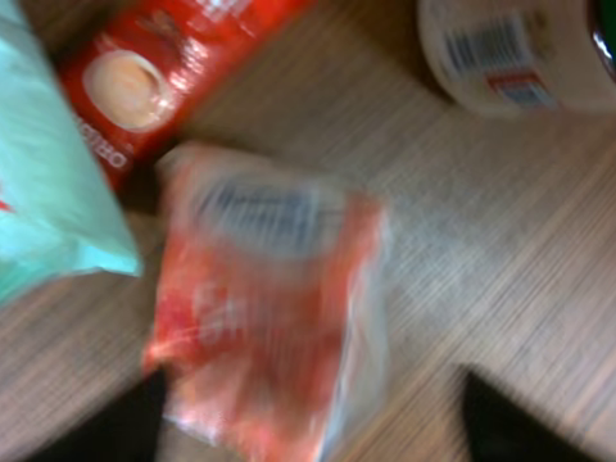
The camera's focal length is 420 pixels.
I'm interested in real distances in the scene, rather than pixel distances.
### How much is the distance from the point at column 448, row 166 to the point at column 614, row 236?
12.0 cm.

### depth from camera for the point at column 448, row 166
15.9 cm.

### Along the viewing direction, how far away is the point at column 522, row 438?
7.0 cm.

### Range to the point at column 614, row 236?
21.1 cm.

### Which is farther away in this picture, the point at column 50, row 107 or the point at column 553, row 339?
The point at column 553, row 339.

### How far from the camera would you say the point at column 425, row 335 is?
17.3 cm.

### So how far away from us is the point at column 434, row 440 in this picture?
18.7 cm.

